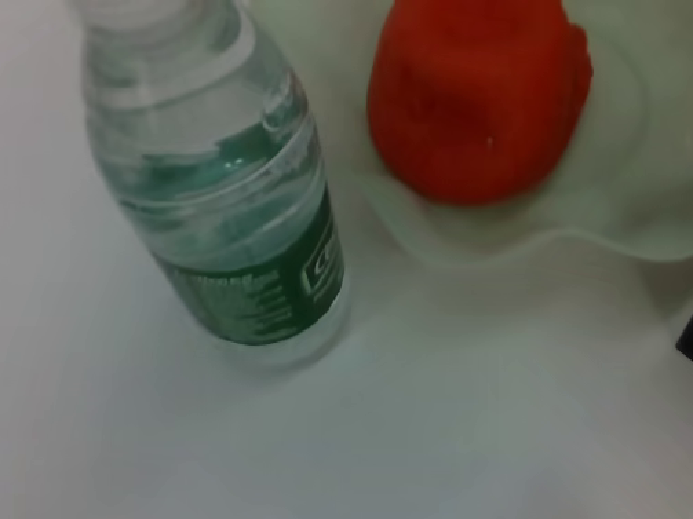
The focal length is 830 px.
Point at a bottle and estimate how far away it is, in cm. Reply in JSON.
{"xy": [203, 134], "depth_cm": 20.2}
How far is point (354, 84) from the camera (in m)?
0.350
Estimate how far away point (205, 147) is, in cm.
20.4
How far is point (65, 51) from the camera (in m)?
0.392
